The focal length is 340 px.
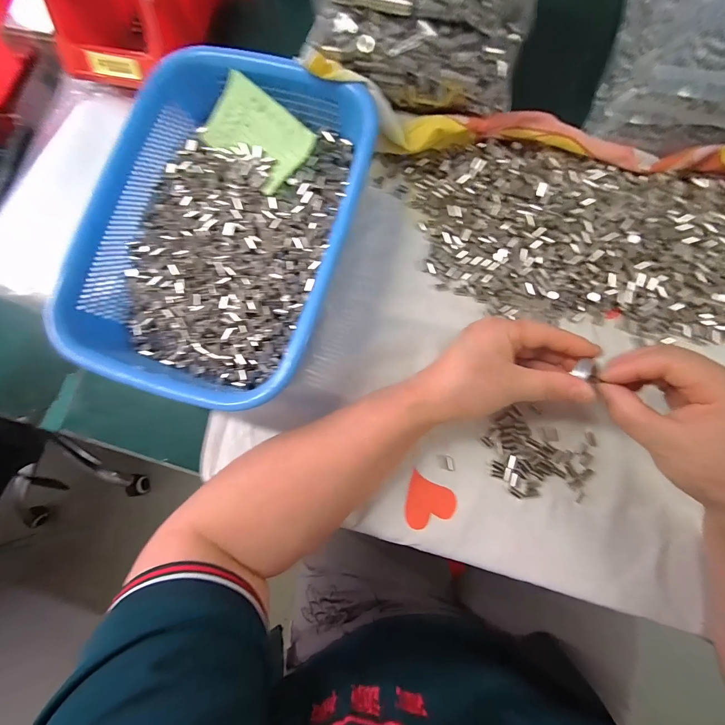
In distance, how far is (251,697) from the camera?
0.17m

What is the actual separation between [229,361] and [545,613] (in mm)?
488

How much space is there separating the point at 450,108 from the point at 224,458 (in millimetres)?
360

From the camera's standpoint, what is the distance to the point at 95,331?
11.24 inches

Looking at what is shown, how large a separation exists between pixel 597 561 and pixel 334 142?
0.42 metres

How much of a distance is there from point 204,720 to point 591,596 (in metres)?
0.27

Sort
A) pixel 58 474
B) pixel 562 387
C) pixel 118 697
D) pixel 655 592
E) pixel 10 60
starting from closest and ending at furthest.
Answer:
1. pixel 118 697
2. pixel 562 387
3. pixel 655 592
4. pixel 10 60
5. pixel 58 474

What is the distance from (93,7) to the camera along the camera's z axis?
34.8cm

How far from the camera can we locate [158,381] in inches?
9.99

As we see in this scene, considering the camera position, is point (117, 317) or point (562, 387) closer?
point (562, 387)

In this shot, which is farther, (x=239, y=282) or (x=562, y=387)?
(x=239, y=282)

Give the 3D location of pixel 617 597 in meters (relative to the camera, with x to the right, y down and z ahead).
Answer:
(0.196, 0.181, 0.259)

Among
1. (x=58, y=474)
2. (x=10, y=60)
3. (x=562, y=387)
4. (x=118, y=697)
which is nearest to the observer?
(x=118, y=697)

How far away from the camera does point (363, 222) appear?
12.95 inches

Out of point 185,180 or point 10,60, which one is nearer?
point 185,180

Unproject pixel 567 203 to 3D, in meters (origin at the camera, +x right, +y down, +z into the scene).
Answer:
(0.176, -0.136, 0.289)

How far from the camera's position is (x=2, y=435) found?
687 millimetres

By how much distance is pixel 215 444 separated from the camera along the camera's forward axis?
0.985ft

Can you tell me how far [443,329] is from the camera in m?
0.30

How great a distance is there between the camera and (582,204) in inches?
11.23

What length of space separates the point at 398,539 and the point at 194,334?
0.24 metres

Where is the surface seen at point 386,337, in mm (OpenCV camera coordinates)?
(22, -23, 306)

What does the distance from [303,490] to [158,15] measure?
0.44m
